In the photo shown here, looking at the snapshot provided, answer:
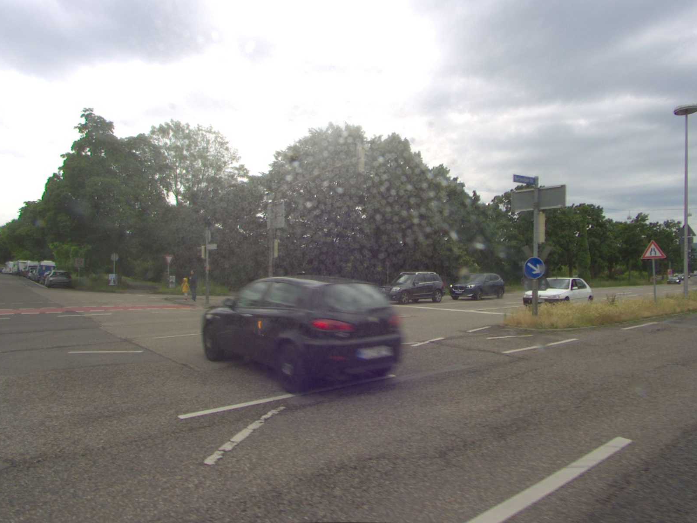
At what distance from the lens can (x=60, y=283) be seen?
3839cm

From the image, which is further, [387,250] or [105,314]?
[387,250]

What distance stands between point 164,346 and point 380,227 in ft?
87.3

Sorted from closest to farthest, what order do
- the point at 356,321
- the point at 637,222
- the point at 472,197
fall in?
the point at 356,321, the point at 472,197, the point at 637,222

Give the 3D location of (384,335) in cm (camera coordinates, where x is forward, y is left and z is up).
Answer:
(495, -42, -82)

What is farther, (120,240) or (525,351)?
(120,240)

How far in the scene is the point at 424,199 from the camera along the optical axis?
41211 millimetres

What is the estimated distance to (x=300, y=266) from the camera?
1682 inches

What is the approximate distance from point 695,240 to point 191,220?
3366cm

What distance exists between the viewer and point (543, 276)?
12.2 meters

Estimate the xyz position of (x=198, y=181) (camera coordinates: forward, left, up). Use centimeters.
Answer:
(3919, 1377, 707)

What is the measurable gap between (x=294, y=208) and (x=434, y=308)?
19147 millimetres

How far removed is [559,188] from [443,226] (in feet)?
92.2

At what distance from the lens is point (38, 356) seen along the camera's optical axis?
7.53 m

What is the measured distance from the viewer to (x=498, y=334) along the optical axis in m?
11.0

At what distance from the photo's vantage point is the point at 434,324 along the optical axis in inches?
516

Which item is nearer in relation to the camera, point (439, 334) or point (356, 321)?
point (356, 321)

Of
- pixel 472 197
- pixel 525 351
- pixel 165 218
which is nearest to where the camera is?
pixel 525 351

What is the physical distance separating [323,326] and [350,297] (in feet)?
1.50

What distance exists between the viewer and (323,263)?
38735 mm

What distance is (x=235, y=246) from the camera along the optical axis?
1620 inches

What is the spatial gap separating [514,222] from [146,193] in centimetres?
4638

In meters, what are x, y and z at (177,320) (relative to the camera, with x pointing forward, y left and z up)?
(13.40, 5.41, -1.80)
